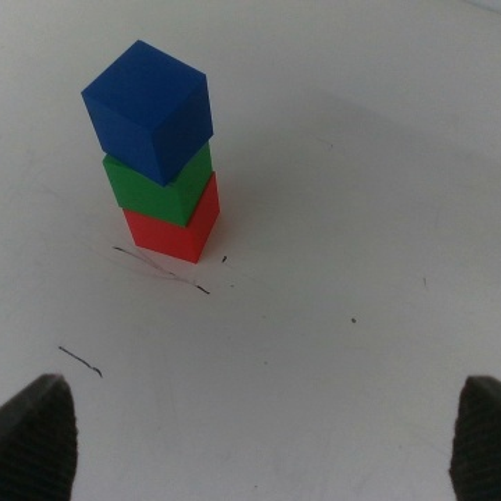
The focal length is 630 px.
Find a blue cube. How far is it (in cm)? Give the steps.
Position in the image: (146, 103)
Edges: (107, 69), (197, 151)
Apparent size = √((197 - 107)² + (151 - 69)²) = 122 px
Real size ≈ 6.8 cm
Depth = focal length · real size / apparent size = 630 · 6.8 / 122 = 35.1 cm
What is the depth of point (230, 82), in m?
0.57
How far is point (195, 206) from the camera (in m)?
0.42
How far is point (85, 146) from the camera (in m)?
0.54
